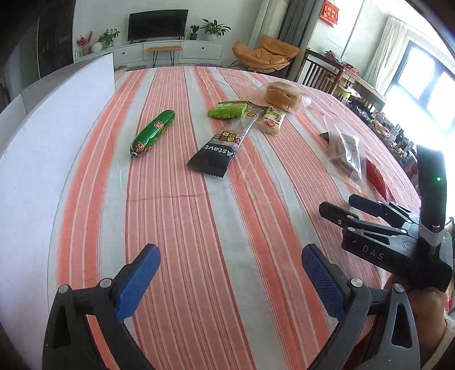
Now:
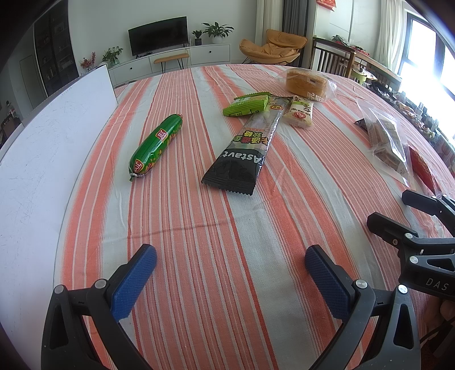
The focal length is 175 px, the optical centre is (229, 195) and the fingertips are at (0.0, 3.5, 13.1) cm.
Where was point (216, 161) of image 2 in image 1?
[199, 151]
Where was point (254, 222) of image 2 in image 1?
[223, 197]
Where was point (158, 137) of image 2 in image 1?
[156, 127]
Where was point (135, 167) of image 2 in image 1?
[137, 148]
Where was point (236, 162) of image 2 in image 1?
[214, 154]
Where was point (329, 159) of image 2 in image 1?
[288, 160]
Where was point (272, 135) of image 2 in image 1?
[244, 137]
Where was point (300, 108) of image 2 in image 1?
[271, 117]
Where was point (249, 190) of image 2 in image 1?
[221, 174]
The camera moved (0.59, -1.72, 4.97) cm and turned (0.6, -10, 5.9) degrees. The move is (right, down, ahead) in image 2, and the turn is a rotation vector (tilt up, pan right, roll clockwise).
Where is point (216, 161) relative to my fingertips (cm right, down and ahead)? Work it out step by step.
Match in image 1: (199, 151)
Lens distortion: too large to triangulate
Depth: about 14.8 cm
Right of the camera = (x - centre x) * depth / focal length = (216 - 229) * 14.8 / 175 = -1.1 cm
Down from the camera = (y - centre y) * depth / focal length = (161 - 195) * 14.8 / 175 = -2.9 cm
From the fingertips = (right, down, depth) - fingertips = (-1.1, -2.9, 14.8) - (0.0, 3.5, 13.1) = (-1.1, -6.4, 1.7) cm
Is that point where the fingertips would close? no
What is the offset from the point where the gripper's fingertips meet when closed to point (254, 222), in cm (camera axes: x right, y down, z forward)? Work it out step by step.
Match in image 1: (223, 197)
Lens distortion: small
With the camera's turn undone = (223, 197) rotated by (-0.6, 10, -5.9) degrees = (254, 198)
Shift in y = 198 - 222 = -24 px
Pixels from centre = 198 - 195 = 3 px
Depth = (focal length * move down - pixels from centre * move ahead) / shift = (175 * (-1.72) - 3 * 4.97) / (-24) = (-301 - 14.91) / (-24) = -315.91 / (-24) = 13.2 cm
Right of the camera = (x - centre x) * depth / focal length = (254 - 229) * 13.2 / 175 = 1.9 cm
Down from the camera = (y - centre y) * depth / focal length = (222 - 195) * 13.2 / 175 = 2.0 cm
From the fingertips = (right, down, depth) - fingertips = (1.9, 2.0, 13.2) - (0.0, 3.5, 13.1) = (1.9, -1.5, 0.1) cm
Is that point where the fingertips would close? maybe
